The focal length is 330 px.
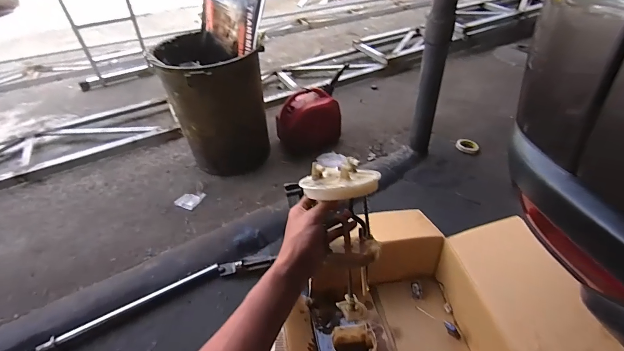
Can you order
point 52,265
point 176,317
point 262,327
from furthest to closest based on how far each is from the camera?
point 52,265 → point 176,317 → point 262,327

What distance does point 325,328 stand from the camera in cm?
98.0

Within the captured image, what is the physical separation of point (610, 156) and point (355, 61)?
89.04 inches

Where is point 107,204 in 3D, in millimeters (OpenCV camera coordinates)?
(-909, 128, 1448)

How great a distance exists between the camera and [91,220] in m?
1.355

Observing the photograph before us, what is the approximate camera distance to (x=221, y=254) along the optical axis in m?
1.183

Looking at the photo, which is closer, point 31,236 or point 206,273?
point 206,273

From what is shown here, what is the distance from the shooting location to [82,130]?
1914 millimetres

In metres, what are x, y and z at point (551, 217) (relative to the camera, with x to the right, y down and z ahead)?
(0.333, 0.059, 0.453)

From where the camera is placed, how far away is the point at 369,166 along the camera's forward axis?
61.13 inches

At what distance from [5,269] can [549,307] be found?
1.740 meters

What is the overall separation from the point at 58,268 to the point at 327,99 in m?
1.289

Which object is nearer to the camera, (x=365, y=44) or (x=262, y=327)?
(x=262, y=327)

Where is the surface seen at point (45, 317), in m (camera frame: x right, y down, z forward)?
(-0.860, 0.458, 1.049)

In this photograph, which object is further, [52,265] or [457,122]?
[457,122]

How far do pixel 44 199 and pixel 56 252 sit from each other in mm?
384

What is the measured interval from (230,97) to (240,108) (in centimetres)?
7.7

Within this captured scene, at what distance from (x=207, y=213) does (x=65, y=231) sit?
0.569 m

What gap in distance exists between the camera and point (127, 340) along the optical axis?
0.982m

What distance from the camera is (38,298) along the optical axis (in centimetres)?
111.2

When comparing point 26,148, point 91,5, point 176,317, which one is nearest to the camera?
point 176,317

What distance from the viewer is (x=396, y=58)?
2285 mm

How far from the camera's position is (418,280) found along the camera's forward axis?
41.42 inches
